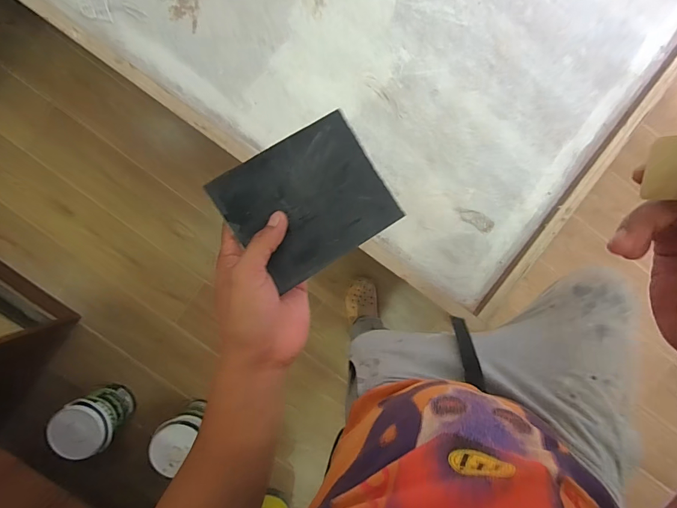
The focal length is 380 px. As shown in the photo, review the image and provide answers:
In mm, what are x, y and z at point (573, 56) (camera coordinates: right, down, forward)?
(634, -531, 1010)

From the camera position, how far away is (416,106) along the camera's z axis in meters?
1.012

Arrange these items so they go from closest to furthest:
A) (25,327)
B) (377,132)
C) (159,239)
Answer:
(377,132)
(25,327)
(159,239)

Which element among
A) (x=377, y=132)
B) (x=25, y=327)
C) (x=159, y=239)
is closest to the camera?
(x=377, y=132)

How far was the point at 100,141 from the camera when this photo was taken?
4.683ft

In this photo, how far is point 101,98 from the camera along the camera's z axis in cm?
135.5

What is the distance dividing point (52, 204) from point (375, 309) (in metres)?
1.268

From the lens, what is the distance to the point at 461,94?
101.1 cm

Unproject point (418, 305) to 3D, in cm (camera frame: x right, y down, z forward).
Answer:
(31.1, 19.8, 143.8)

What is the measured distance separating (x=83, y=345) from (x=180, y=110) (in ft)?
3.416

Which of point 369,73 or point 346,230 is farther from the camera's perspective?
point 369,73

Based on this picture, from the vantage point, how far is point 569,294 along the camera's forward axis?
0.633 m

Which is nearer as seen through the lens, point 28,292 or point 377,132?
point 377,132

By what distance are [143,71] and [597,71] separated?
1217 millimetres

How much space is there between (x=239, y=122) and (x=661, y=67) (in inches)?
44.33

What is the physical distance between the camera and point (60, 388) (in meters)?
1.399

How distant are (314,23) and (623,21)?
2.726 ft

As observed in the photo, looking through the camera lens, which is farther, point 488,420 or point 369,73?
point 369,73

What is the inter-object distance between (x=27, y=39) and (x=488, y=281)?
1.851m

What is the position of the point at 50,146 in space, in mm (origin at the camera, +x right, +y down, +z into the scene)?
(-1070, -397, 1433)

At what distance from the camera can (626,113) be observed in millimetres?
990

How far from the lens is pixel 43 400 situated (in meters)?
1.367

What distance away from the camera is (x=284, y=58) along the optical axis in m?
1.012
